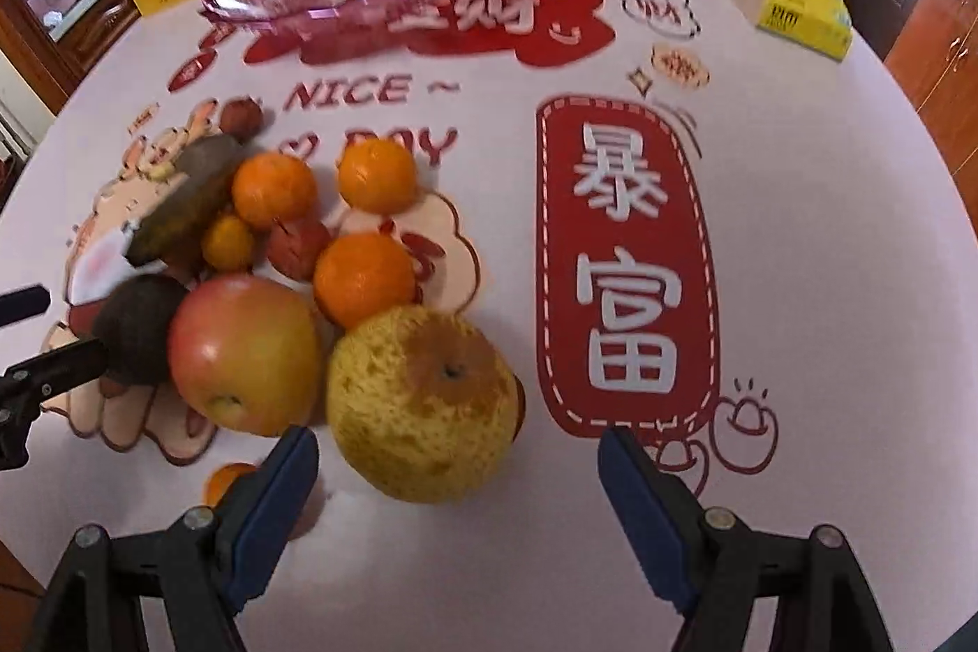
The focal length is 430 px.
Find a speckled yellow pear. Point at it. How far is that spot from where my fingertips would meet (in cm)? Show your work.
Where the fingertips would meet: at (461, 432), depth ≈ 12.9 cm
Speckled yellow pear: at (423, 400), depth ≈ 12.5 cm
Ahead = object depth - fingertip depth = 12.5 - 12.9 = -0.4 cm
Right of the fingertips ≈ -1.1 cm
Down from the fingertips ≈ -1.1 cm
Total distance = √(ahead² + right² + down²) = √((-0.4)² + (-1.1)² + (-1.1)²) = 1.6 cm
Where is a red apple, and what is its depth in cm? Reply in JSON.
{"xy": [245, 346], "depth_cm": 13.7}
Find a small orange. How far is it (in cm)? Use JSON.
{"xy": [272, 186], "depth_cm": 19.2}
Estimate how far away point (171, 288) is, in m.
0.171
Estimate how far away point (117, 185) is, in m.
0.260
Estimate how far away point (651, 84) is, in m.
0.249
